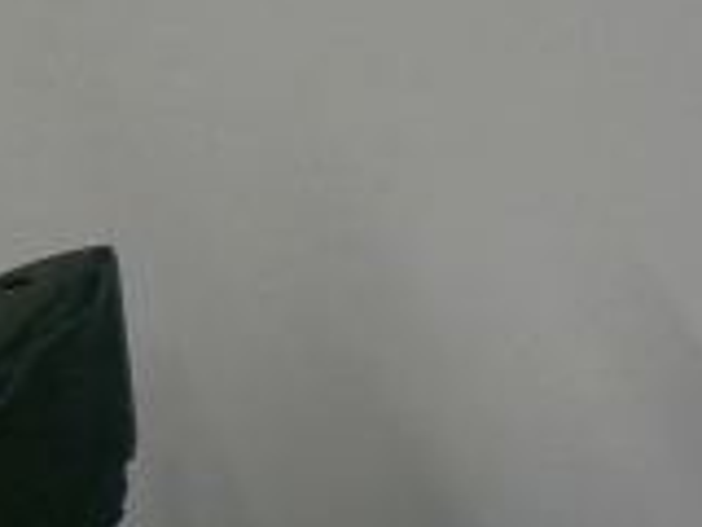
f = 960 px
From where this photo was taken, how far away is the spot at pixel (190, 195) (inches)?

5.9 in

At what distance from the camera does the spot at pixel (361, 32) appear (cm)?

17.9 cm

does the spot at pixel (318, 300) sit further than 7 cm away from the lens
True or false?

true

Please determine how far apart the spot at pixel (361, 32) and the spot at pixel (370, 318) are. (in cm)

6.1 cm

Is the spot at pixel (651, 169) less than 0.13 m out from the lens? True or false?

false

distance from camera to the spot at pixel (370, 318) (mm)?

147 mm

